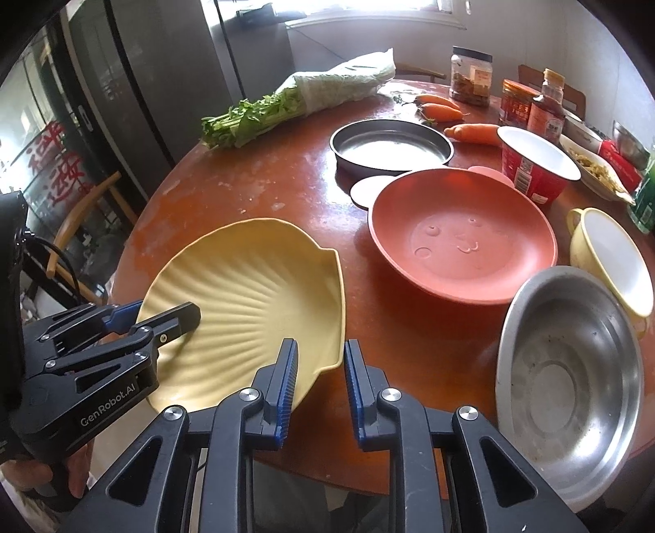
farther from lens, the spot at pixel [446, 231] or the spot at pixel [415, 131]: spot at pixel [415, 131]
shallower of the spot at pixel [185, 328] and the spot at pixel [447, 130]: spot at pixel [185, 328]
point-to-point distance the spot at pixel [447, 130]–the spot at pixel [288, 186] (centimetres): 22.8
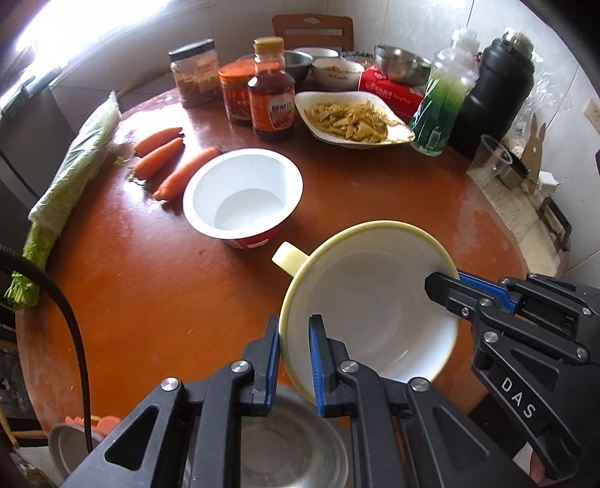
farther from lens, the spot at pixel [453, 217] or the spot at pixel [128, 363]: spot at pixel [453, 217]
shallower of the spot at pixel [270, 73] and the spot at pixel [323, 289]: spot at pixel [323, 289]
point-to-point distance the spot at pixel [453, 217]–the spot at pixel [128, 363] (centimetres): 42.6
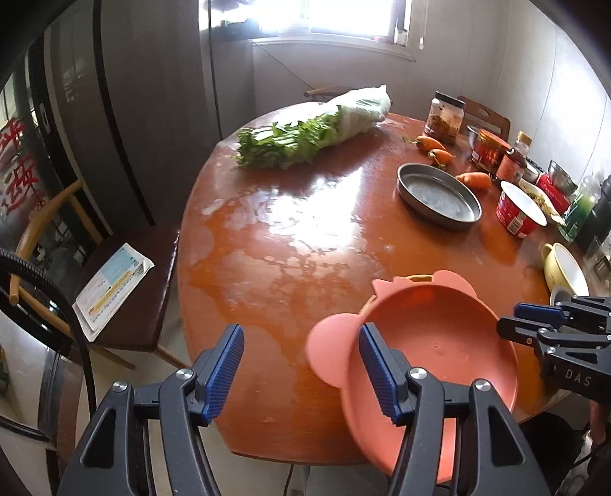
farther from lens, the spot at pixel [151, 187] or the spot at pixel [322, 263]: spot at pixel [151, 187]
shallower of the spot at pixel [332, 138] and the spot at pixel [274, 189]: spot at pixel [274, 189]
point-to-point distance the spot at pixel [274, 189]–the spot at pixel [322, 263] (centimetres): 13.0
